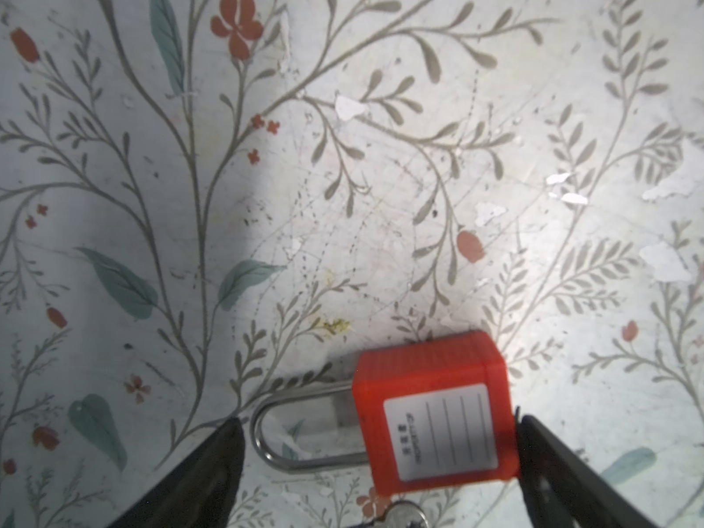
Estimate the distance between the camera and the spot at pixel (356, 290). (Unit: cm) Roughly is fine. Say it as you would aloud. Ten centimetres
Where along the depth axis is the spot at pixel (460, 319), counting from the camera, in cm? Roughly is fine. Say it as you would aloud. Ten centimetres
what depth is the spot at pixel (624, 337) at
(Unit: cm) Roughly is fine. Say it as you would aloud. Nine centimetres
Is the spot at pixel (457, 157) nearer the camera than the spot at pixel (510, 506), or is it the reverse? The spot at pixel (457, 157)
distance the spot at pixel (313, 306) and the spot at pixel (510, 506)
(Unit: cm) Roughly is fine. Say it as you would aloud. Eleven centimetres
